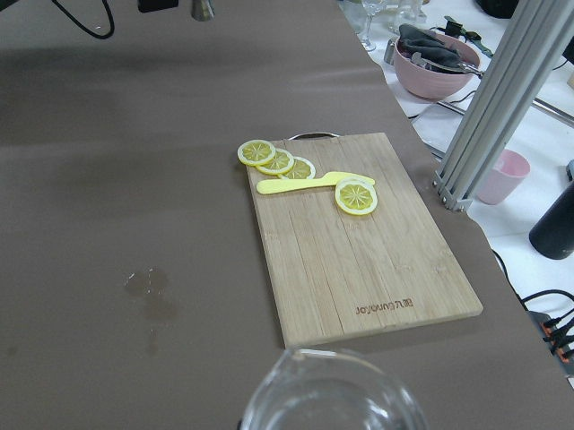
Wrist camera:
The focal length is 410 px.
Q1. Between the spot at pixel x=9, y=32 and the spot at pixel x=227, y=289, which is nearer the lens?
A1. the spot at pixel x=227, y=289

Q2. Work out how far the spot at pixel x=54, y=337 is from the camera's viewpoint. In cm, please.
A2. approximately 43.5 cm

Q3. Identify the one closer to the camera: the spot at pixel x=209, y=245 or the spot at pixel x=308, y=328.
A3. the spot at pixel x=308, y=328

Q4. checking depth order, the spot at pixel x=242, y=409 or the spot at pixel x=500, y=182 nearer the camera?
A4. the spot at pixel x=242, y=409

Q5. If you measured straight from the spot at pixel x=209, y=245 to the spot at pixel x=242, y=409 with a ruler, what would you get? In cm, please.
A5. approximately 20.3 cm

Q6. Roughly how far is the spot at pixel x=9, y=32 from the spot at pixel x=227, y=289 in the actual scene? In cm, please.
A6. approximately 74.4 cm

